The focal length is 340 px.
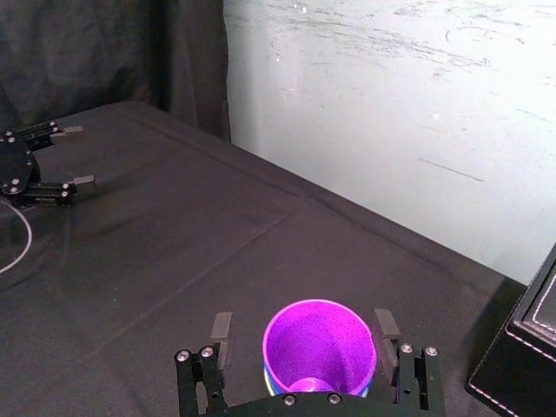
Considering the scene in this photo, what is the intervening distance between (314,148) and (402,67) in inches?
11.68

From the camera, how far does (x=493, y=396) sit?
10.03 inches

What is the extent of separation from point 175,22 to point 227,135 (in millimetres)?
274

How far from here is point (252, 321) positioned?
33.1 centimetres

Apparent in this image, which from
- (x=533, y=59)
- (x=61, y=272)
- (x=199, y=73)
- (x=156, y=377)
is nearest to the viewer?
(x=156, y=377)

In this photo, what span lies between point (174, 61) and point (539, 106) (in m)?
0.750

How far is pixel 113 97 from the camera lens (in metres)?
0.782

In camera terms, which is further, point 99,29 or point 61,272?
point 99,29

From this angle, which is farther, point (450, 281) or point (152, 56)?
point (152, 56)

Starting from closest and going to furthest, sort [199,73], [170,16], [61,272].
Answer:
[61,272], [170,16], [199,73]

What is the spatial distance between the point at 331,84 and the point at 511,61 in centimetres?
33.5

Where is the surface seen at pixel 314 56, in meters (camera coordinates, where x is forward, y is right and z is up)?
(0.729, 0.070, 0.338)

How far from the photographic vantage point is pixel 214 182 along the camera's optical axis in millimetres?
524

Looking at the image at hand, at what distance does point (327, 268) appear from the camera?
38.0cm

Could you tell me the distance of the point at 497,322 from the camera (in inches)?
12.61

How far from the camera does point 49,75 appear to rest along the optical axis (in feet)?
2.230

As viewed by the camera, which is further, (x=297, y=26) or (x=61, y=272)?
(x=297, y=26)

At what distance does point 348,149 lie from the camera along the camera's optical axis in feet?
2.535

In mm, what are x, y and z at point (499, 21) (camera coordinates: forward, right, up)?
(474, 305, 270)

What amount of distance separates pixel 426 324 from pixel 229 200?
0.294 m

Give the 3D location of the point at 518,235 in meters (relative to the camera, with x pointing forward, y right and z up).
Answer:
(0.582, 0.406, -0.038)

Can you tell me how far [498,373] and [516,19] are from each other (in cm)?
46.8

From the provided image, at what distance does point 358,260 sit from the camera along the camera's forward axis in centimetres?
38.9
